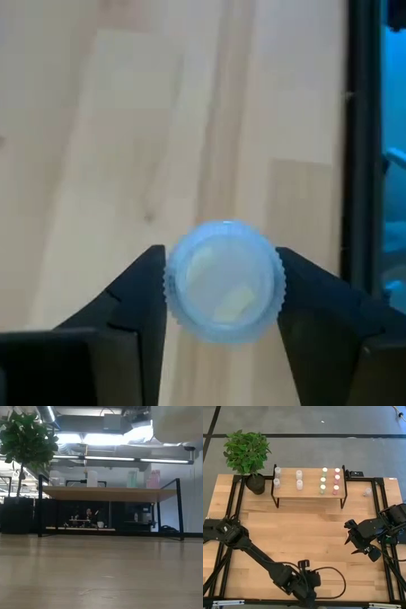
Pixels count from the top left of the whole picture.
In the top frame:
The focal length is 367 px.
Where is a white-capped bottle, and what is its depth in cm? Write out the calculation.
Position in the image: (225, 281)
Opposite edges: (225, 221), (225, 342)
Apparent size = 342 - 221 = 121 px
Physical size ≈ 3.2 cm
Distance from the camera = focal length × physical size / apparent size = 367 × 3.2 / 121 = 9.7 cm
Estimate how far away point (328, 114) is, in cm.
26.9
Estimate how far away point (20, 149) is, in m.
0.258
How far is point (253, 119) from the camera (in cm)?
26.7
